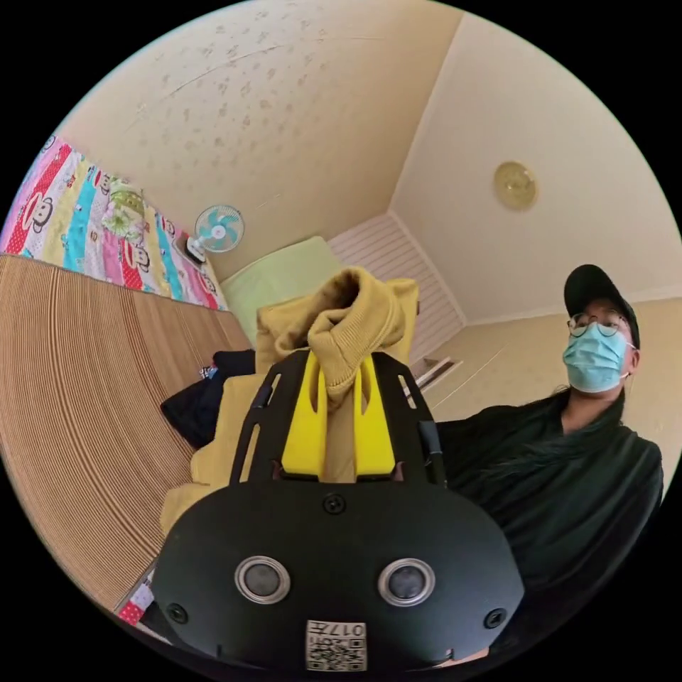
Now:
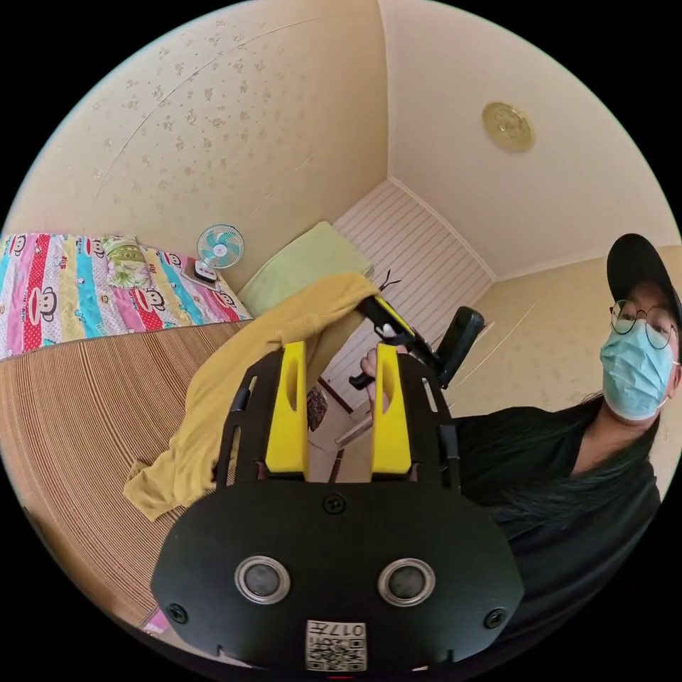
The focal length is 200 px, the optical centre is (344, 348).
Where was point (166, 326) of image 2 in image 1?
[145, 289]
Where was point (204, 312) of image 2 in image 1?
[185, 289]
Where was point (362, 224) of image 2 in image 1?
[354, 248]
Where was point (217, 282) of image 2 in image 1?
[204, 265]
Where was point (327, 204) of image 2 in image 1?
[327, 221]
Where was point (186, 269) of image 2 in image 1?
[178, 241]
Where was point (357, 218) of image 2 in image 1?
[350, 241]
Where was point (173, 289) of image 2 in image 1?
[161, 255]
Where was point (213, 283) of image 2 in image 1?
[200, 264]
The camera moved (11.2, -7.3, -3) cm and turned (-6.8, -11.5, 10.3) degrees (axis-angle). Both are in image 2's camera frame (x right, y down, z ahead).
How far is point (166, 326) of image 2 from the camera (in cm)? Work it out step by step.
Same point in image 1: (145, 289)
Lens distortion: too large to triangulate
Depth by eye ~ 74.0 cm
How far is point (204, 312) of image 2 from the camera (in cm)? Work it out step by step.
Same point in image 1: (185, 289)
Lens distortion: too large to triangulate
Depth by eye ~ 105.0 cm
